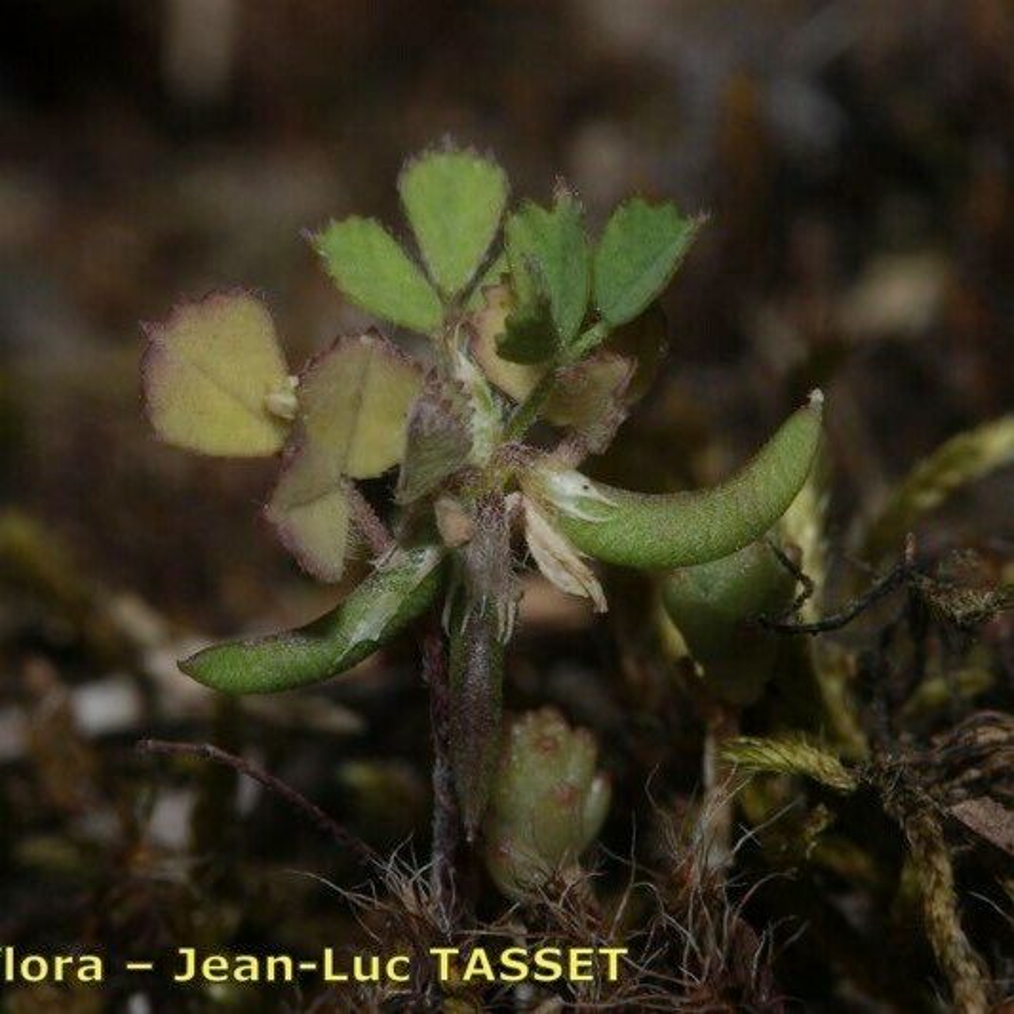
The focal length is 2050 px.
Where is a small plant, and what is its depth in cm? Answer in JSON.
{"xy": [463, 451], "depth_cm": 6.1}
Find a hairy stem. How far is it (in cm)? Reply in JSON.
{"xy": [442, 773], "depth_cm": 6.5}
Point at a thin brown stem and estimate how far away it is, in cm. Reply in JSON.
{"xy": [269, 784], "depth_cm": 6.6}
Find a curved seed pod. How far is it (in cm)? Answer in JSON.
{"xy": [683, 514], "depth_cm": 6.2}
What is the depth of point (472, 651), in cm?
6.2
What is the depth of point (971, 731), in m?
0.067
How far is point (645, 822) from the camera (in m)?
0.076
